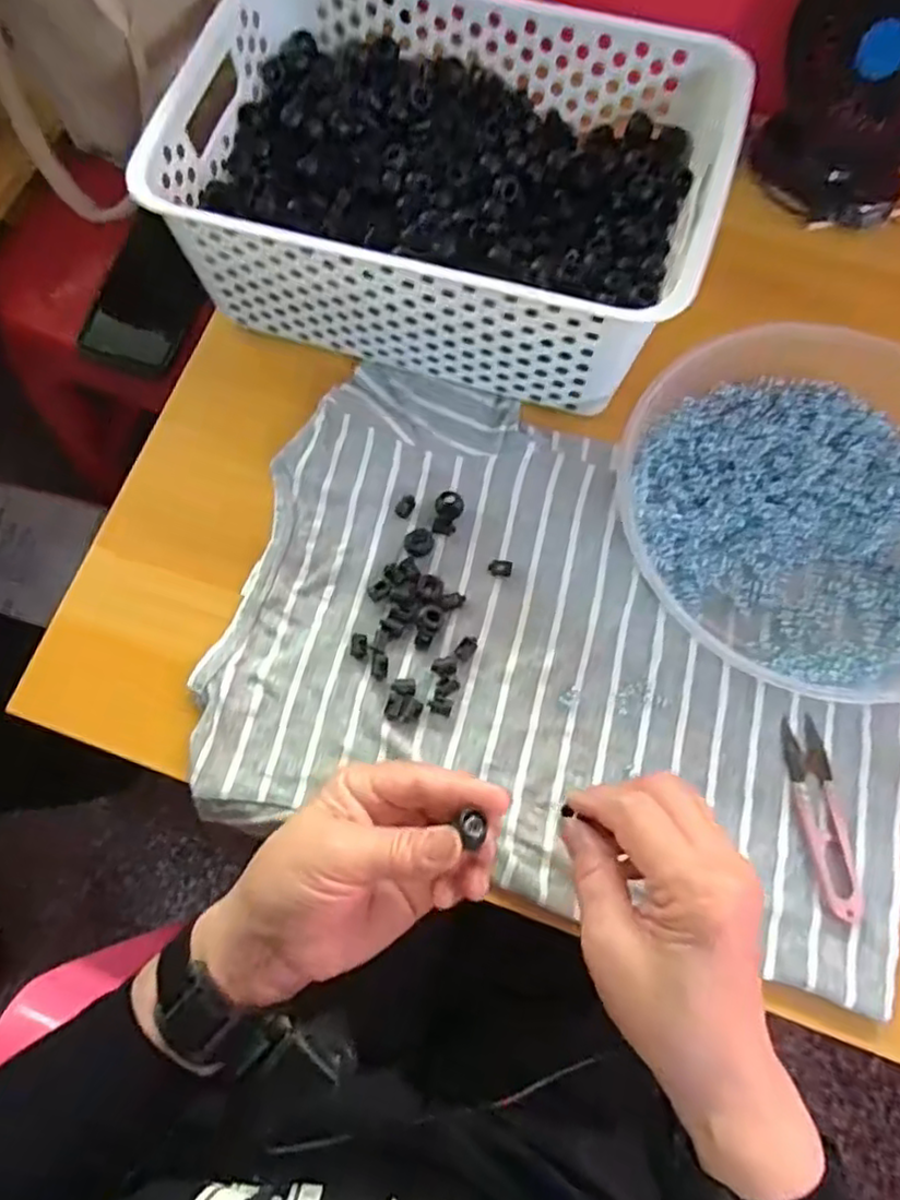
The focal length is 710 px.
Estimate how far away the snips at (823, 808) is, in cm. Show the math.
Edge pixels: (786, 719), (841, 922)
Real size ≈ 11.1 cm
Size in the image = √((841 - 786)² + (922 - 719)²) = 210 px
Depth = focal length × real size / size in the image = 710 × 11.1 / 210 = 37.5 cm
